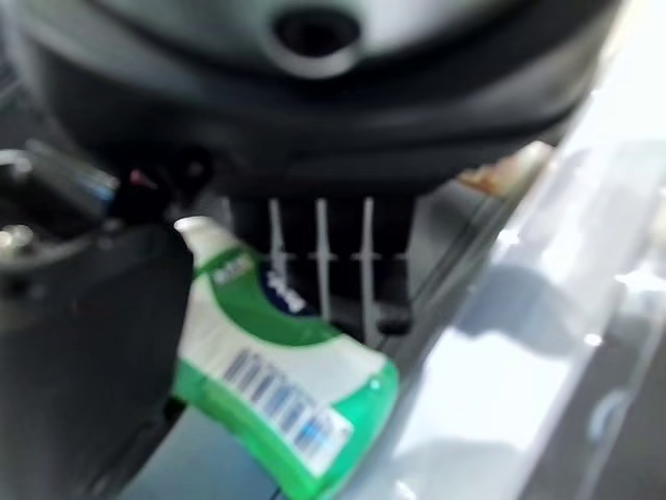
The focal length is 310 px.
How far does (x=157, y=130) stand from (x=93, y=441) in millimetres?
74

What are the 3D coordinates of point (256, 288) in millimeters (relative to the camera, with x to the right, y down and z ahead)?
(-25, 9, 105)

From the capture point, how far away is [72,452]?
0.072 meters

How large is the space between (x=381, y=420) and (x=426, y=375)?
0.086 meters

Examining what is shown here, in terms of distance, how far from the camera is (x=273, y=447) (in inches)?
3.31

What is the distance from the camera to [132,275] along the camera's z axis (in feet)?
0.241

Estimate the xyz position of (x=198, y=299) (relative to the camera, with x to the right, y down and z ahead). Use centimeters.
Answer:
(-4.2, 1.2, 9.9)

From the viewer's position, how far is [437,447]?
15.3 cm

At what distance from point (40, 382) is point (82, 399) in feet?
0.035

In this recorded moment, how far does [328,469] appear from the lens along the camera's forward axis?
8.6 cm

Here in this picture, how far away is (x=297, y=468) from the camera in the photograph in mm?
84

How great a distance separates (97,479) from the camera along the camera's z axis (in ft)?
0.267

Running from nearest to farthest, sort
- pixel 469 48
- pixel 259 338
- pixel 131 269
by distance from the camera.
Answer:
pixel 469 48
pixel 131 269
pixel 259 338

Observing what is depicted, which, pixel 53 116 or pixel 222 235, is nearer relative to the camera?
pixel 53 116

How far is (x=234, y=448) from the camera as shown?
0.153 metres

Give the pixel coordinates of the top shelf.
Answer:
(541, 345)

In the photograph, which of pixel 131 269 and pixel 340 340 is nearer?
pixel 131 269

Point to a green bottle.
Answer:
[282,386]

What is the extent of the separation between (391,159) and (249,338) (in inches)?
2.63
